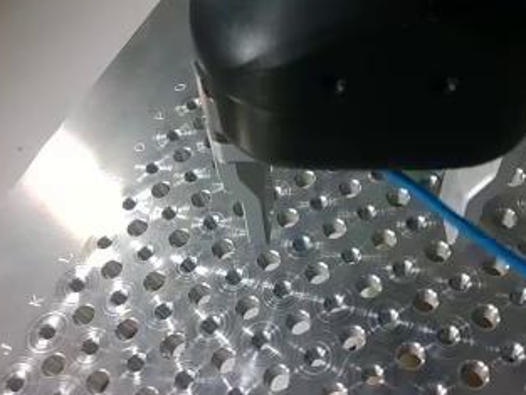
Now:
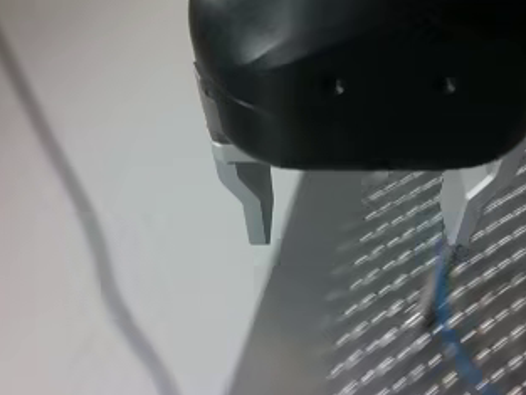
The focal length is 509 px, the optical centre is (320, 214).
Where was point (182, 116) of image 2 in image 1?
out of view
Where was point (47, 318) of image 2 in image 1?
out of view
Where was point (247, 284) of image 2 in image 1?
[81, 78]
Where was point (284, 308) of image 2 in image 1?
[115, 101]
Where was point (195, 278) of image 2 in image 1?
[26, 74]
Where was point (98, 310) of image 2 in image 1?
out of view
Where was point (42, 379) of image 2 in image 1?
out of view
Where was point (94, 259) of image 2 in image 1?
out of view
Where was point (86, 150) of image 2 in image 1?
out of view
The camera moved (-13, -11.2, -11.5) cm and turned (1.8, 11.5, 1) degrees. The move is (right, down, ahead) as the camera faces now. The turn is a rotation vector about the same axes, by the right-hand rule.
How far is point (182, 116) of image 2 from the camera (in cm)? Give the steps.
Match in image 1: out of view, so can't triangulate
Estimated depth ≈ 45.2 cm
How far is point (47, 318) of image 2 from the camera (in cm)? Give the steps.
Match in image 1: out of view, so can't triangulate
Estimated depth ≈ 34.4 cm
